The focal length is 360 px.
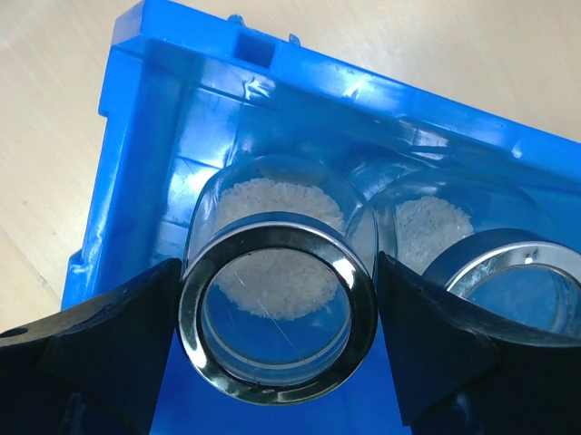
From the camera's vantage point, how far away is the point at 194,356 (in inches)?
4.80

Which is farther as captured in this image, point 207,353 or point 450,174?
point 450,174

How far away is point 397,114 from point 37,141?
21.2 centimetres

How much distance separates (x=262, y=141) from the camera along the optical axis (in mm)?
207

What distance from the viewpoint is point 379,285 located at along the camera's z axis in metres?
0.138

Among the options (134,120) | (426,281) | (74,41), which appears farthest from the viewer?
(74,41)

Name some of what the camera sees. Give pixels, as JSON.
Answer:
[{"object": "tray", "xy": [182, 73]}]

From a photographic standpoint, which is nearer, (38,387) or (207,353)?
(38,387)

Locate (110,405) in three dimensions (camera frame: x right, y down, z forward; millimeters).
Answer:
(-48, 49, 94)

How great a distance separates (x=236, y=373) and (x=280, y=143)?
129mm

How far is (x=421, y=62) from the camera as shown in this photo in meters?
0.209

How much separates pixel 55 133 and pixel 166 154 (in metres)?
0.073

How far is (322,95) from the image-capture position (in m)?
0.107

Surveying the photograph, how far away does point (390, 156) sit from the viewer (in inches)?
8.22

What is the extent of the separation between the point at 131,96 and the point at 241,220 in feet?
0.268

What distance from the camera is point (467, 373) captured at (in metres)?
0.066

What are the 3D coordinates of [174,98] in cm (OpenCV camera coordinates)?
(-6.0, -6.3, 18.3)

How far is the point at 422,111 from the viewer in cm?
10.7
